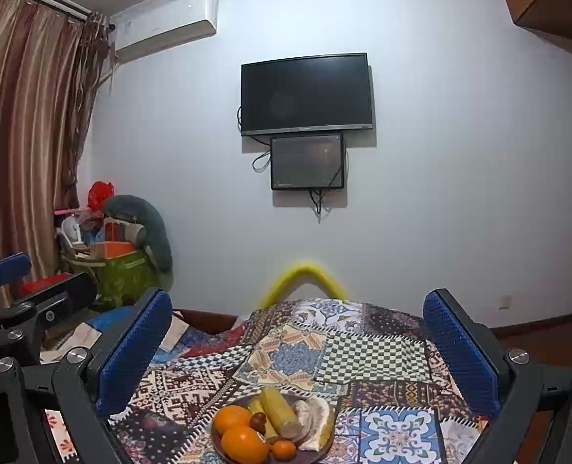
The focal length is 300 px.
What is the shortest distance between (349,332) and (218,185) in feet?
4.141

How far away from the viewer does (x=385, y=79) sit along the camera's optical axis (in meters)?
1.442

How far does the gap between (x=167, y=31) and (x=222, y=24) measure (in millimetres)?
382

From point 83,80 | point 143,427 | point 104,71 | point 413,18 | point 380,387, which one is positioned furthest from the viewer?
point 104,71

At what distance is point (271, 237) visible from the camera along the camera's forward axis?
67.93 inches

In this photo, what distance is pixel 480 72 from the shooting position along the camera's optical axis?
1291mm

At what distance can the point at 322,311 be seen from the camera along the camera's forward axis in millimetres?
852

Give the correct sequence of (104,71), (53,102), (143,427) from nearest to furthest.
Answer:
(143,427) → (53,102) → (104,71)

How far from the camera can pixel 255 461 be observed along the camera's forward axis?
1.053 feet

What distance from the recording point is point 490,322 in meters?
1.518

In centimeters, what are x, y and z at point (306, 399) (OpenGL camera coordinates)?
(3.4, -30.5, -48.5)

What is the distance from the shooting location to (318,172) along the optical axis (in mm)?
1540

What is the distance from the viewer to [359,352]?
0.696 metres

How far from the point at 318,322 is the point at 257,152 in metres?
1.145

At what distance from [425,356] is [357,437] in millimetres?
371

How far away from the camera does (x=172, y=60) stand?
5.641 ft

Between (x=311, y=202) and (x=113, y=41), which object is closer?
(x=311, y=202)

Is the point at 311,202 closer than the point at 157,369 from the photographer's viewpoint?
No

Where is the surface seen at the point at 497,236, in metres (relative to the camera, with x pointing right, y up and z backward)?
(1.217, -0.050, -1.428)

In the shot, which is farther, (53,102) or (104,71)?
(104,71)

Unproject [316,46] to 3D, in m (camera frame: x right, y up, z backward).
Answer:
(0.169, 1.071, -1.497)

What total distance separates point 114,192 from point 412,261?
2.037 metres

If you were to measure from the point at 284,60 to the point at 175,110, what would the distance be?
78.3 cm
